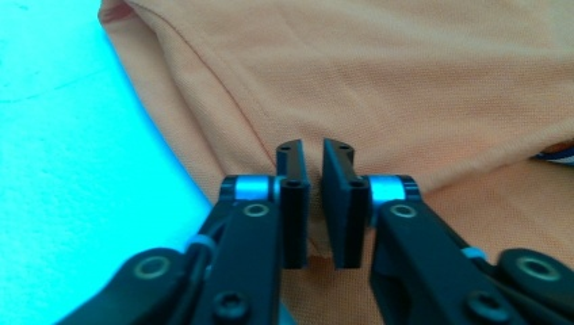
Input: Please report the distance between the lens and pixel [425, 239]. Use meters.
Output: 0.063 m
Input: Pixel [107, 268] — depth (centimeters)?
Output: 10.5 cm
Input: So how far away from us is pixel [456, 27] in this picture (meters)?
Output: 0.175 m
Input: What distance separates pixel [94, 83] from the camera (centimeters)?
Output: 15.4 cm
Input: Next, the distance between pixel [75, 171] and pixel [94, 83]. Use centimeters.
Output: 5.5 cm
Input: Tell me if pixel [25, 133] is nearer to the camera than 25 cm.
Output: yes
